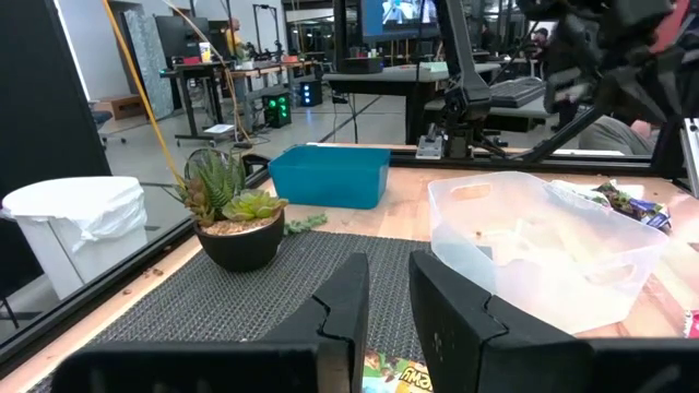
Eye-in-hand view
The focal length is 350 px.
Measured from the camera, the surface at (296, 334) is 6 cm away.
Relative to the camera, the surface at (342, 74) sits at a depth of 129 cm.
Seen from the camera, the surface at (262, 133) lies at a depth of 423 cm.
